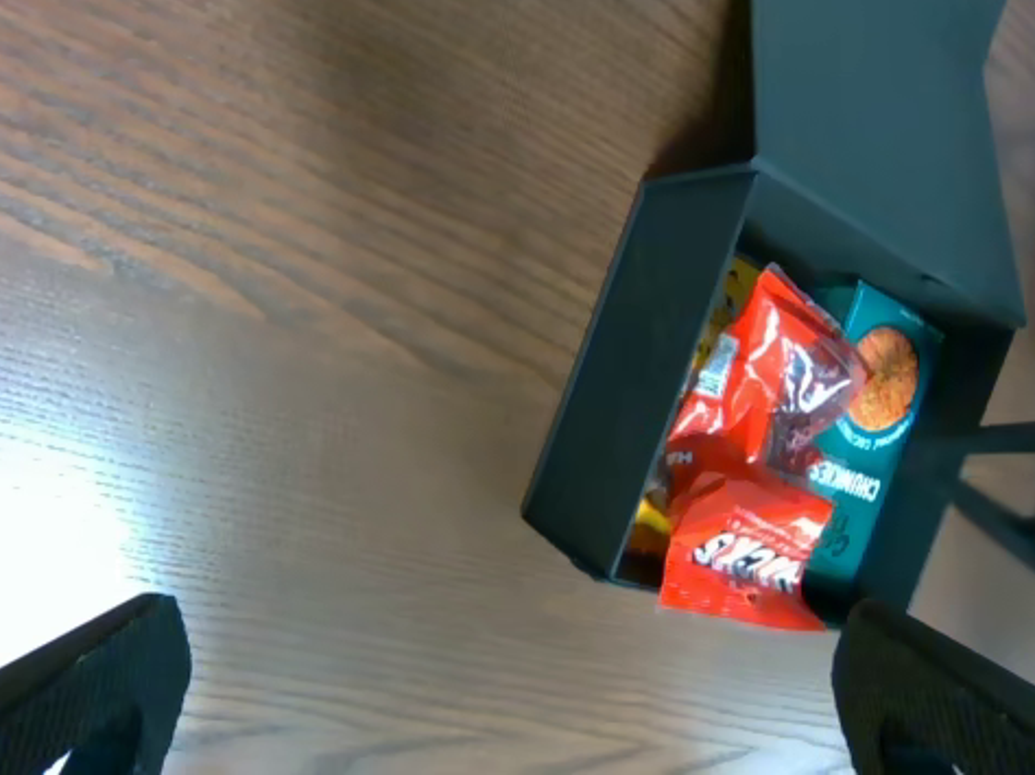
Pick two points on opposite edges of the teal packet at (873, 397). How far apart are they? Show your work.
True span ≈ 14.9 cm
Endpoints: (864, 556), (880, 292)
Apparent span = √((880 − 864)² + (556 − 292)²) = 264 px
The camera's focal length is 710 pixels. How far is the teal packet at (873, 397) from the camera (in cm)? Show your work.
Distance = focal length × true span / apparent span = 710 × 14.9 / 264 = 40.1 cm
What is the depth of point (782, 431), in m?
0.33
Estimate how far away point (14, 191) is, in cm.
25.9
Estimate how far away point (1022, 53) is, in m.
0.45
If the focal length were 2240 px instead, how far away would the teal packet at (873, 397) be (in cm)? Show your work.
Distance = focal length × true span / apparent span = 2240 × 14.9 / 264 = 126.4 cm
